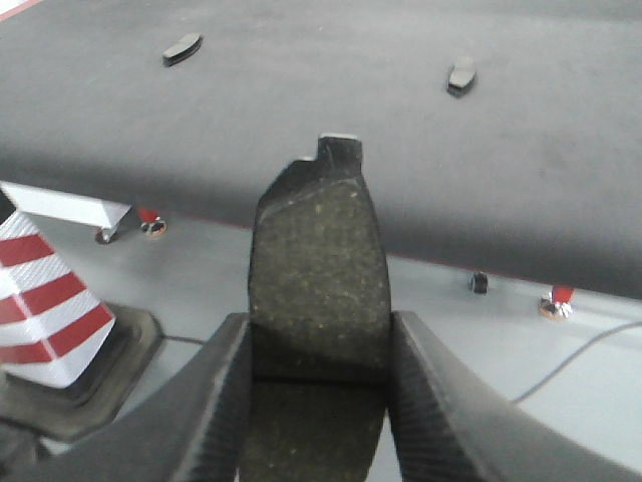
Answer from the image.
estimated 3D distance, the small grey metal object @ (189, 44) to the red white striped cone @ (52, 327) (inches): 27.8
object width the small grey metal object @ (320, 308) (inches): 1.3
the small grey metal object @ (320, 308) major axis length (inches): 2.4
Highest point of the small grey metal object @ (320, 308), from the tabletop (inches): 11.7
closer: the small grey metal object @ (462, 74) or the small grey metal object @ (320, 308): small grey metal object @ (320, 308)
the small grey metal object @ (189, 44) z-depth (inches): 33.9
